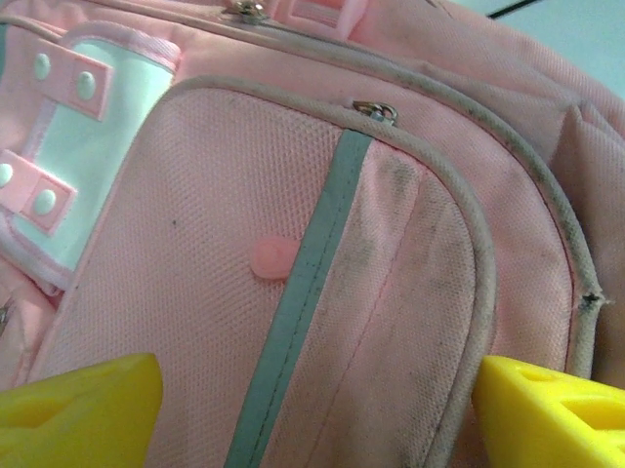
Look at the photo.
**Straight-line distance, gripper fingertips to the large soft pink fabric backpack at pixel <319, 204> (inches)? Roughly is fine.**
2 in.

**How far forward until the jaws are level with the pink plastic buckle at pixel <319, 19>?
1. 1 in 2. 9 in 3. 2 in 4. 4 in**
4

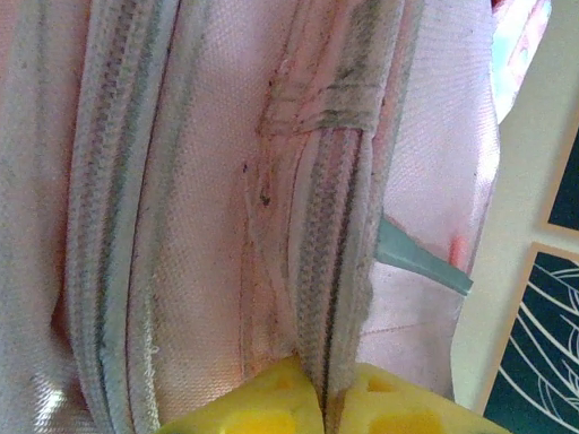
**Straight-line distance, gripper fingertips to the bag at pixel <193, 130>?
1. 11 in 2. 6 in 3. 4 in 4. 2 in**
4

